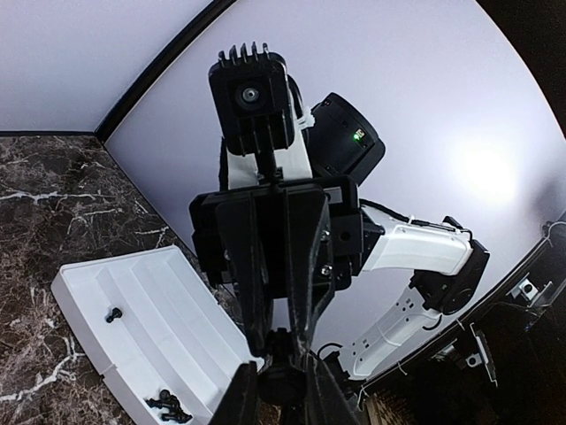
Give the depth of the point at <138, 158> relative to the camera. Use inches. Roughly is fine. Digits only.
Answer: 28
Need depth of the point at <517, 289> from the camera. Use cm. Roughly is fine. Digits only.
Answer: 62
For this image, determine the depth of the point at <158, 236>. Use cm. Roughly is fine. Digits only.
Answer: 60
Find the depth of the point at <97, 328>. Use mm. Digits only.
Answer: 326
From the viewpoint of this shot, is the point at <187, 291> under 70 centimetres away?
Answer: Yes.
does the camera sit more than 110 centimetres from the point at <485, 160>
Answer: No.
